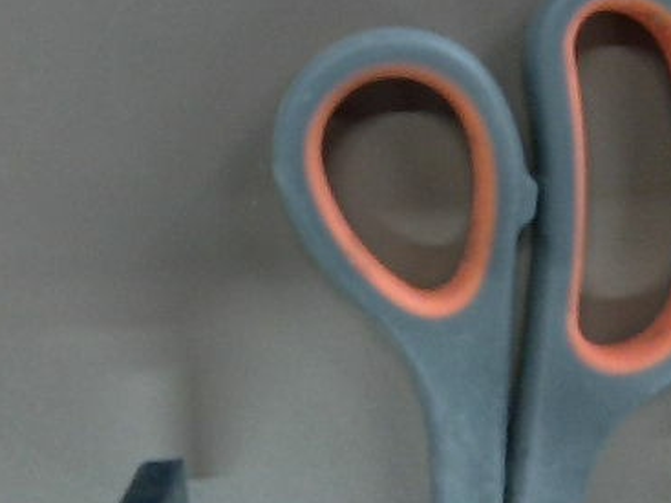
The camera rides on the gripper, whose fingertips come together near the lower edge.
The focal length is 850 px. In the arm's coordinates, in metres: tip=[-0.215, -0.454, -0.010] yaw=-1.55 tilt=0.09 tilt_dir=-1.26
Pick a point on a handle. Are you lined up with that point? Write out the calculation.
Handle: at (584, 383)
Where the gripper would land: (429, 480)
Error right in the image ≈ 0.026 m
Error up in the image ≈ 0.021 m
Image right, in the arm's axes = (cos(yaw), sin(yaw)) = (cos(-1.55), sin(-1.55)) = (0.021, -1.000)
Image up, in the arm's axes = (-sin(yaw), cos(yaw)) = (1.000, 0.021)
Move = error right * image right + error up * image up = 0.026 * (0.021, -1.000) + 0.021 * (1.000, 0.021) = (0.022, -0.026) m
New position = tip + move = (-0.215, -0.454) + (0.022, -0.026) = (-0.193, -0.480) m
Length of the move = sqrt(0.022^2 + (-0.026)^2) = 0.034 m
Lined up (within 0.02 m)? 0.034 >= 0.02, so no
